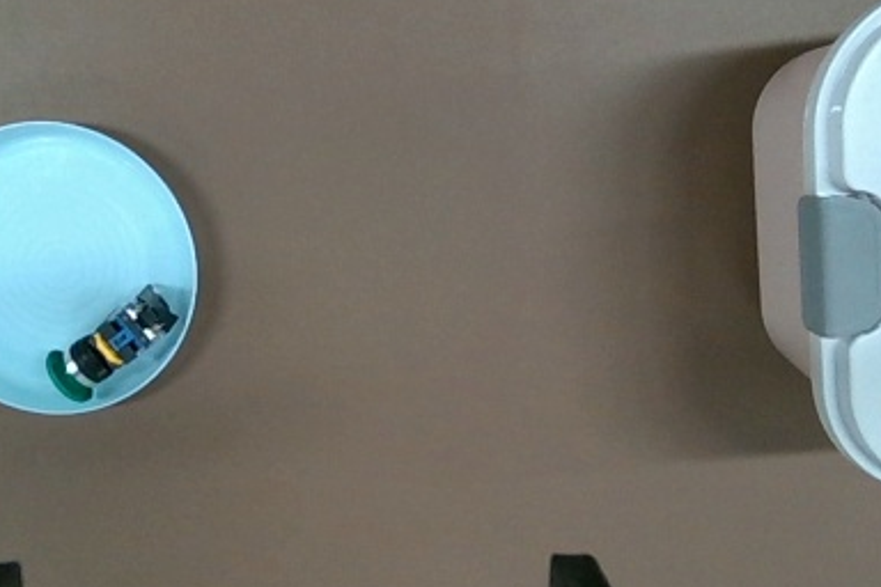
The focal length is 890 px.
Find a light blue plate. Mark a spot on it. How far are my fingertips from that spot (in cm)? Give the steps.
Where the fingertips would meet: at (293, 577), depth ≈ 16.4 cm
Light blue plate: at (44, 225), depth ≈ 56.1 cm
Ahead = object depth − fingertip depth = 56.1 − 16.4 = 39.7 cm
Right of the fingertips ≈ -18.2 cm
Down from the fingertips ≈ -7.2 cm
Total distance = √(ahead² + right² + down²) = √(39.7² + (-18.2)² + (-7.2)²) = 44.3 cm
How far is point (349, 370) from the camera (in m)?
0.567
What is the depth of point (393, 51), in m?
0.535
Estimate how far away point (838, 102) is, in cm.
38.4
